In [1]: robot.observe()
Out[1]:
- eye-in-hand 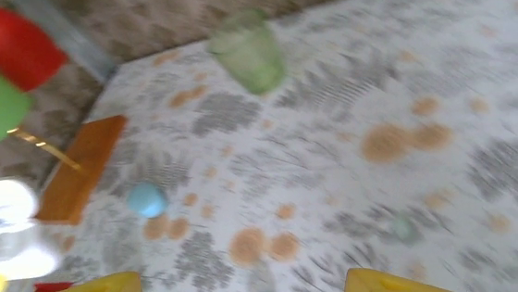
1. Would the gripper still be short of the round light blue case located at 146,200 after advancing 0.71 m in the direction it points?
Nope.
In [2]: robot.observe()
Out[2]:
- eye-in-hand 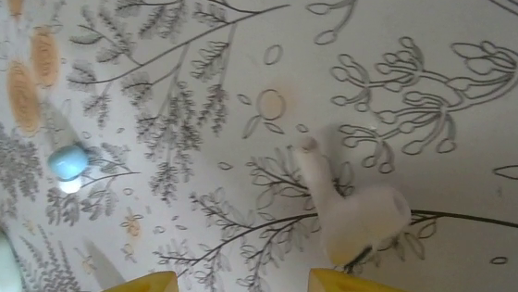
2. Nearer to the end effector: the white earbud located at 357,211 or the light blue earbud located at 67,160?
The white earbud.
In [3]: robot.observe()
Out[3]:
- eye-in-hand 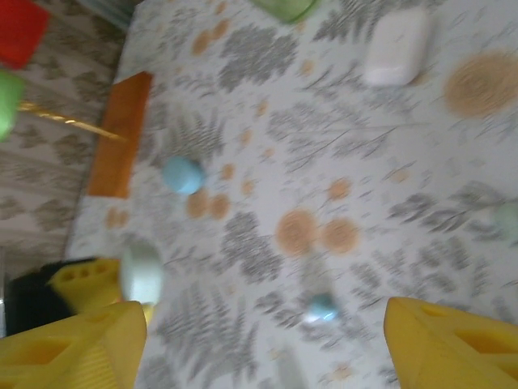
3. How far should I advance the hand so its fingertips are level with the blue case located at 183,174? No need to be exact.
Approx. 0.27 m.
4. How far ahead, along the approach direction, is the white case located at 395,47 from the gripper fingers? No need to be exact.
Approx. 0.19 m.
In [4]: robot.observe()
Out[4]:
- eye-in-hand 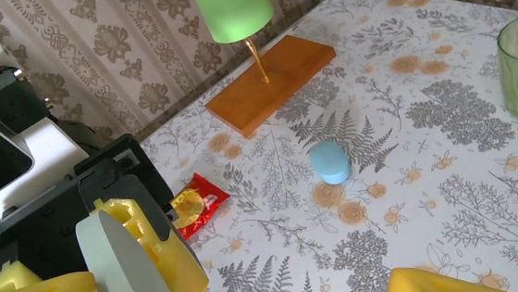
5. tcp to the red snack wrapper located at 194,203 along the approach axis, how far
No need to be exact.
Approx. 0.36 m.
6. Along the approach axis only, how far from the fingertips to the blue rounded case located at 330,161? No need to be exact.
Approx. 0.32 m.
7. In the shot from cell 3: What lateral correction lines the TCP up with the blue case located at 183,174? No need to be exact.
0.09 m left.
